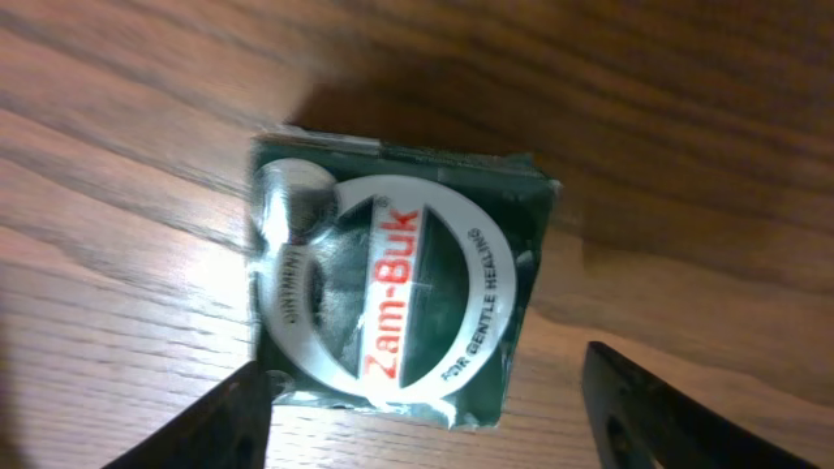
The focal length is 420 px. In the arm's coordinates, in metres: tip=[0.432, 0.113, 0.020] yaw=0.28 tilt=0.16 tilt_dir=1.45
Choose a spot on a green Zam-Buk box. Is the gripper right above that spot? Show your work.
Green Zam-Buk box: at (398, 306)
Where the gripper would land: (412, 387)
Error right in the image ≈ -0.003 m
Error up in the image ≈ 0.023 m
Image right, in the arm's axes = (cos(yaw), sin(yaw)) = (cos(0.28), sin(0.28)) = (0.961, 0.276)
Image up, in the arm's axes = (-sin(yaw), cos(yaw)) = (-0.276, 0.961)
Move = error right · image right + error up · image up = -0.003 · (0.961, 0.276) + 0.023 · (-0.276, 0.961) = (-0.009, 0.021) m
Target = tip + move = (0.432, 0.113) + (-0.009, 0.021) = (0.423, 0.134) m
Length of the move = √((-0.009)² + 0.021²) = 0.023 m
Lined up (within 0.02 m)? 0.023 ≥ 0.02, so no
